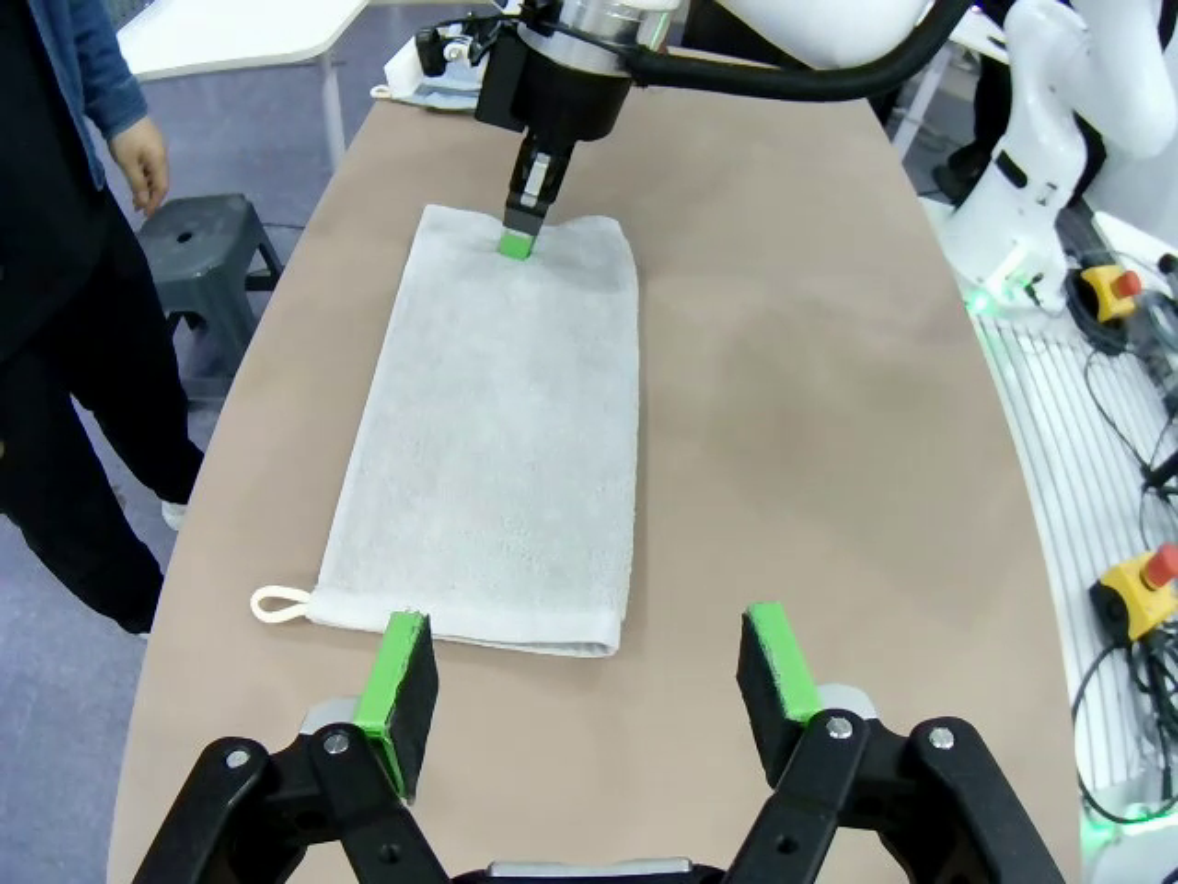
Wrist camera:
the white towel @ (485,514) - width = 178 millimetres
